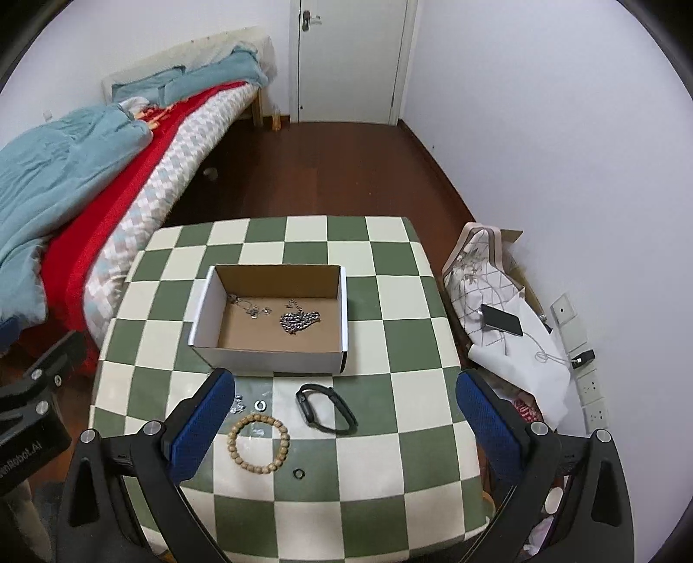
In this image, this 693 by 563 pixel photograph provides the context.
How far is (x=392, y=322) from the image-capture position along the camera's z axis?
1.260 feet

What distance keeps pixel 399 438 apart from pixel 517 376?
44.4 centimetres

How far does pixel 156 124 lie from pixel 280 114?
1.22 m

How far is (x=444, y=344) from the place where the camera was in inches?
14.53

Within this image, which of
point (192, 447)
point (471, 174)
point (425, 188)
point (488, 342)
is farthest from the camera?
point (425, 188)

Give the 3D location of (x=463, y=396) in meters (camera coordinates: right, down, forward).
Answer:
(0.050, 0.042, 0.098)

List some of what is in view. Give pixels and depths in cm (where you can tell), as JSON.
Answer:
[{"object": "small black ring", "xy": [298, 473]}, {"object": "thick silver chain", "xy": [299, 321]}, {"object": "wooden bead bracelet", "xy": [232, 438]}, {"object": "black watch", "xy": [306, 401], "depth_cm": 28.1}, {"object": "silver ring", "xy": [261, 405]}, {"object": "open cardboard box", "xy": [269, 360], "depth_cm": 28.9}]

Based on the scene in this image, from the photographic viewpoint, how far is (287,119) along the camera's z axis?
1.91 m

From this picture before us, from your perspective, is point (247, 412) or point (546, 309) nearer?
point (247, 412)

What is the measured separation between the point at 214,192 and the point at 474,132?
140.6 centimetres

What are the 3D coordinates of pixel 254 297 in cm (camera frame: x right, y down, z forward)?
(-13.6, 0.4, 38.9)

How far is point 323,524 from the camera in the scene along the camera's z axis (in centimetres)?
22.2

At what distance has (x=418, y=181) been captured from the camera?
4.833 ft

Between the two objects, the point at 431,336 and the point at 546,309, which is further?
the point at 546,309

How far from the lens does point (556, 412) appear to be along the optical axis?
1.615 ft

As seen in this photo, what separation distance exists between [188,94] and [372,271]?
1.79 m

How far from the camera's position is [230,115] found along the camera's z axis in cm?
101.1

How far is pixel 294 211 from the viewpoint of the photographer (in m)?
1.21
